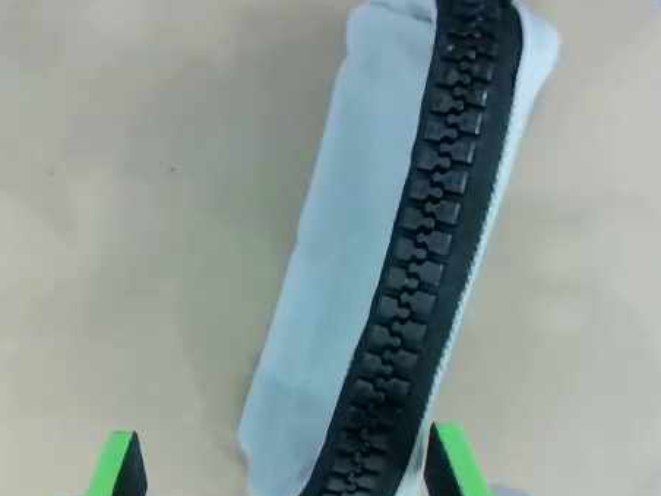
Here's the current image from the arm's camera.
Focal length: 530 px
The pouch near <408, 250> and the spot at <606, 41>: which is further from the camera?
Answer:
The spot at <606, 41>
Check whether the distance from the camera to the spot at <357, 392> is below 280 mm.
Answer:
Yes
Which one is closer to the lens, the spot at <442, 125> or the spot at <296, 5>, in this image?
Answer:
The spot at <442, 125>
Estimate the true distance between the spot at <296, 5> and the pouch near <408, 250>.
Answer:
138 mm
